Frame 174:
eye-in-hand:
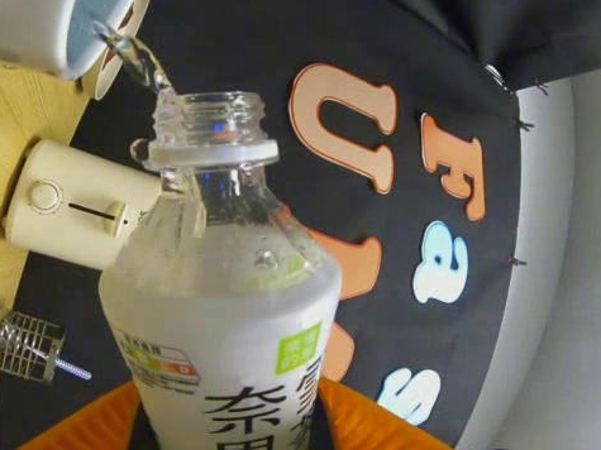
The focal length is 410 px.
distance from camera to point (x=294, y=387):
9.3 cm
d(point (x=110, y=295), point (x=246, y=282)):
3.0 cm
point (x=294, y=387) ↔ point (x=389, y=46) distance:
109.5 cm
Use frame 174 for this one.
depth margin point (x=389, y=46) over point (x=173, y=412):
89.8 cm
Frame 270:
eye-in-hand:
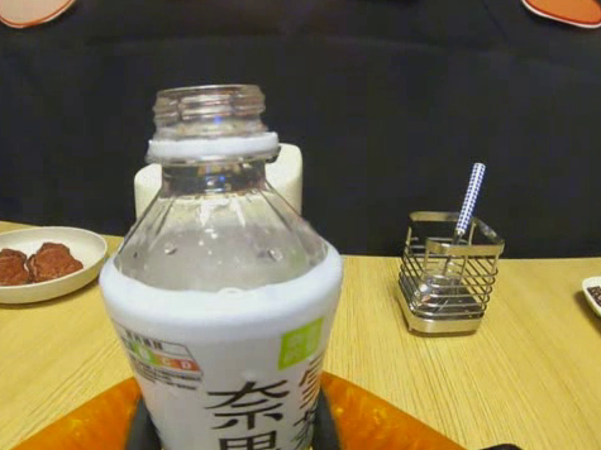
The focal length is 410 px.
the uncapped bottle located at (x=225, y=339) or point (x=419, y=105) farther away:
Point (x=419, y=105)
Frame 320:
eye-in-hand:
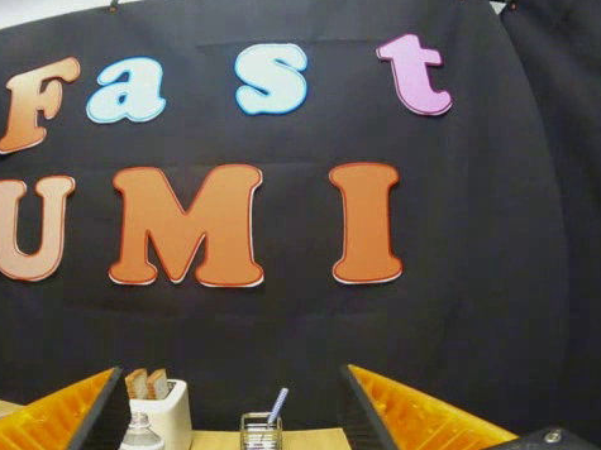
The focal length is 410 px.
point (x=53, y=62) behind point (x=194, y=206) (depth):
15.3 cm
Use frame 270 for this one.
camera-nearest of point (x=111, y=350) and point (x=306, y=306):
Point (x=306, y=306)
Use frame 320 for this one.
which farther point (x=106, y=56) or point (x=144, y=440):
Point (x=106, y=56)
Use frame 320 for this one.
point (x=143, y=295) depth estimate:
81.4 cm
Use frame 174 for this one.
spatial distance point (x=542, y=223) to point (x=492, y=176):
86.5 cm
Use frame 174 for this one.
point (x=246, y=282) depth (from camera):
8.0 cm
